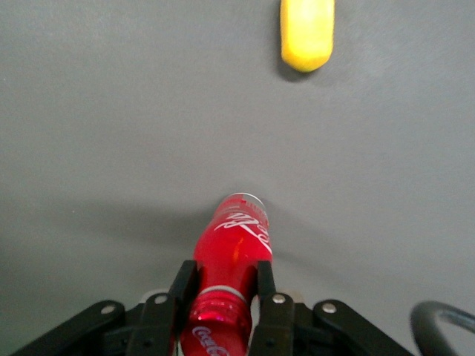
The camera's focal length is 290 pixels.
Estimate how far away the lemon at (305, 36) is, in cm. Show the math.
Real size ≈ 4.6 cm
Edge pixels: (280, 36), (333, 36)
Size in pixels = 333 - 280 = 53 px
Depth = focal length × real size / size in pixels = 290 × 4.6 / 53 = 25.2 cm
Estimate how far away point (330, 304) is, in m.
0.103
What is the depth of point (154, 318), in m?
0.096
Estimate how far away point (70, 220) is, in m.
0.319
